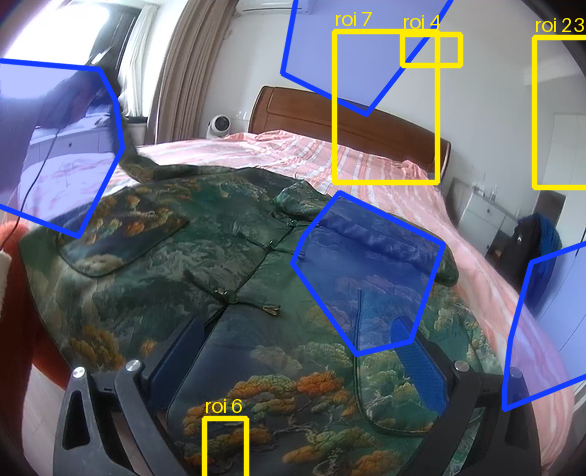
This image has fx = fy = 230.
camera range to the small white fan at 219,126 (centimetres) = 198.2
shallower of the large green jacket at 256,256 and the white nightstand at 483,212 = large green jacket
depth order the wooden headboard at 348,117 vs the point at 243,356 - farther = wooden headboard at 348,117
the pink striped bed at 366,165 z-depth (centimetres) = 165.8
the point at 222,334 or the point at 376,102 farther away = point at 376,102
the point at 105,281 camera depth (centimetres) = 14.3
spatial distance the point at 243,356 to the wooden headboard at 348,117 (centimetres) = 198.0
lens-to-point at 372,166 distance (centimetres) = 168.8
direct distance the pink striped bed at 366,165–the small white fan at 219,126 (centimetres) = 145.0
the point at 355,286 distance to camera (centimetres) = 22.4
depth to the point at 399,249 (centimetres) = 31.6
